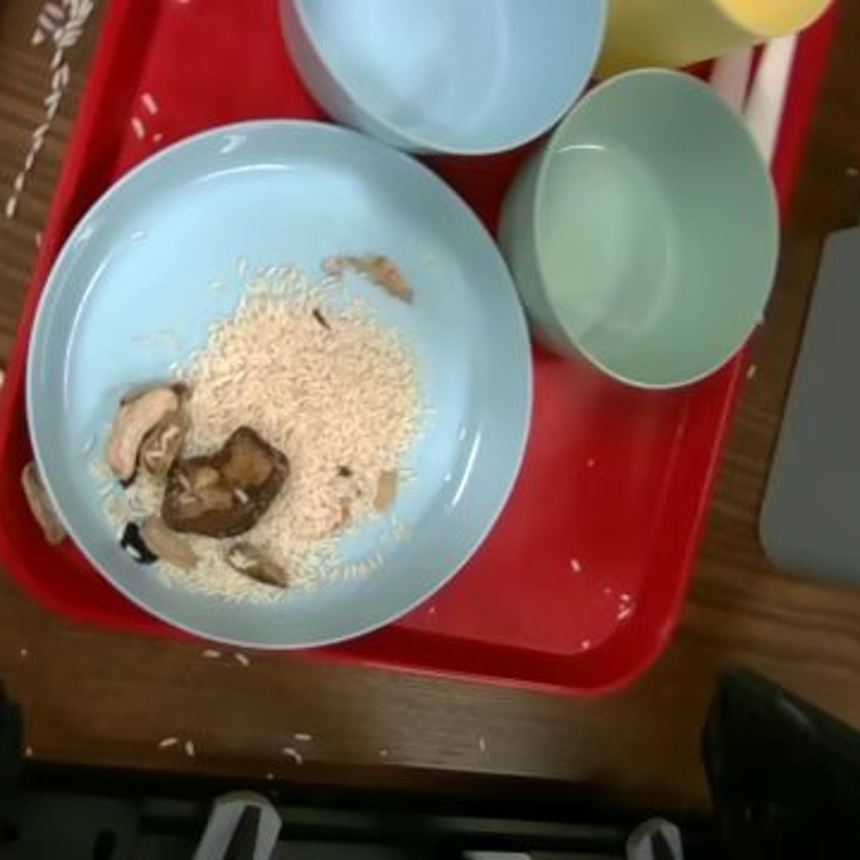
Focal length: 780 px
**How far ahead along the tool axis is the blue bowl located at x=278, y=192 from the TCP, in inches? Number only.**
8.7

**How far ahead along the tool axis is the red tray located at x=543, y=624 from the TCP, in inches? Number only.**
7.9

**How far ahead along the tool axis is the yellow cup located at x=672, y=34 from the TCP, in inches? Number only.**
9.3

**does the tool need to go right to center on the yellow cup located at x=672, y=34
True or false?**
True.

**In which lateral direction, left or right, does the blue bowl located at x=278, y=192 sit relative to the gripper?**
left

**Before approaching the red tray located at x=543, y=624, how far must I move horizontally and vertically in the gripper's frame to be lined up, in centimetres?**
8.1 to the right and 15.7 down

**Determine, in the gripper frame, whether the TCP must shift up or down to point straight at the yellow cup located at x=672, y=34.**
up

